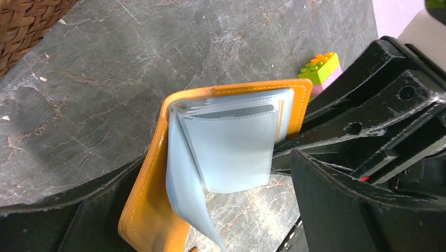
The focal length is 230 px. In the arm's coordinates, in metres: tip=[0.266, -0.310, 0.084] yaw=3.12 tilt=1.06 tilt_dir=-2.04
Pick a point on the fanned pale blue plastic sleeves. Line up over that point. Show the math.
Fanned pale blue plastic sleeves: pixel (231, 147)
Going straight down, the gripper lands at: (223, 155)
Gap right in the picture ≈ 0.002 m
Gap up in the picture ≈ 0.005 m
Picture right, in the arm's axes = (cos(yaw), sin(yaw)) = (cos(3.12), sin(3.12)) = (-1.000, 0.022)
Picture up, in the arm's axes = (-sin(yaw), cos(yaw)) = (-0.022, -1.000)
Move = gap right × picture right + gap up × picture up = 0.002 × (-1.000, 0.022) + 0.005 × (-0.022, -1.000) = (-0.002, -0.005) m
Goal = tip + move = (0.266, -0.310) + (-0.002, -0.005) = (0.264, -0.315) m
Distance to move = √((-0.002)² + (-0.005)²) = 0.005 m
Lined up to begin with (within 0.02 m)? 0.005 < 0.02, so yes
